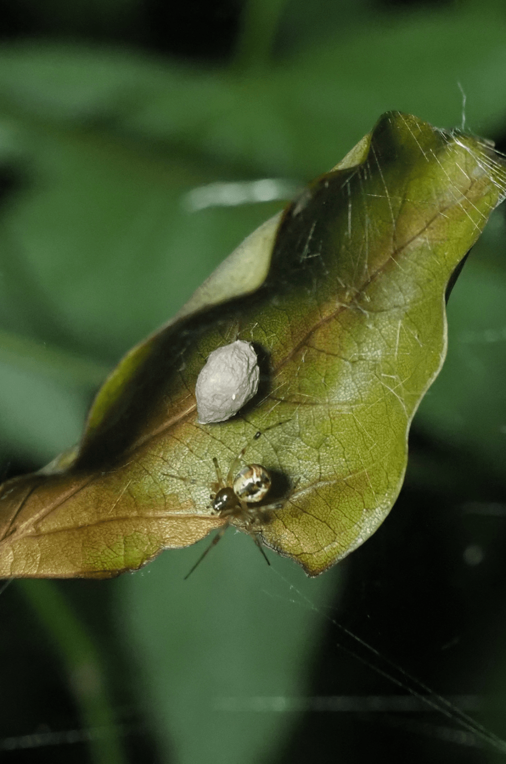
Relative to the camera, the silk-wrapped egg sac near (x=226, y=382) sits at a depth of 0.06m.
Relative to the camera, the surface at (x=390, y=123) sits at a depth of 0.06m.
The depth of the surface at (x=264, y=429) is 0.07m.
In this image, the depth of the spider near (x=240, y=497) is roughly 0.07m.
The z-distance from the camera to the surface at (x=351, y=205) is 0.06m.
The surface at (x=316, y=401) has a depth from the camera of 0.06m.
